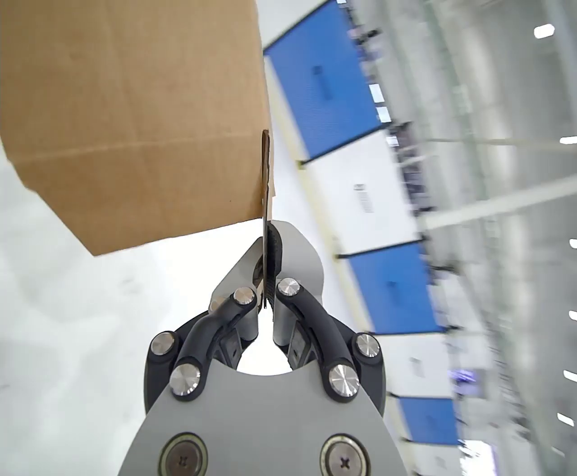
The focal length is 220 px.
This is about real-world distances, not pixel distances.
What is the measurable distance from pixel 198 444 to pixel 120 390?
0.893ft

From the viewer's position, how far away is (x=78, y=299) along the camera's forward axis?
0.22 metres

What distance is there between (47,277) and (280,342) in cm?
25.4

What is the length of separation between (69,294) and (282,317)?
256mm

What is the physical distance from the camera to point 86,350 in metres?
0.22

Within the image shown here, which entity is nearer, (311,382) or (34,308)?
(311,382)

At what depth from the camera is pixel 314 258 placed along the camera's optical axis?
10.0 centimetres

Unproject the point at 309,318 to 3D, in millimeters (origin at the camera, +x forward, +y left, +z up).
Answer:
(73, -12, -31)

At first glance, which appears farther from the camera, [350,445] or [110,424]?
[110,424]

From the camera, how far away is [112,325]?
0.793ft

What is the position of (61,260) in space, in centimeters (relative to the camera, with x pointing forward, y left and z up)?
(22.0, 22.1, -3.4)

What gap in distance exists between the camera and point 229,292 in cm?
9.0

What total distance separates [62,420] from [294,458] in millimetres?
279

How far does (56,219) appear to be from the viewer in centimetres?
22.5

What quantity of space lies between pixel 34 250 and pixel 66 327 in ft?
0.27

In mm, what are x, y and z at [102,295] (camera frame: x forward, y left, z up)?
(241, 193, -76)

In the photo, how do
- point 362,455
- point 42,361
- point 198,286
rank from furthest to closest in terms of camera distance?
1. point 198,286
2. point 42,361
3. point 362,455

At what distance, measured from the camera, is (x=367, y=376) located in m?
0.06

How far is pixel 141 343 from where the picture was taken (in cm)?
26.0

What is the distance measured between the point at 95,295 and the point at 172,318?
99 millimetres

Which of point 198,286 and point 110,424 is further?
point 198,286

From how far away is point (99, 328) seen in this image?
0.23m

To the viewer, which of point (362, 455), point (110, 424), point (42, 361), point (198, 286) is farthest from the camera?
point (198, 286)
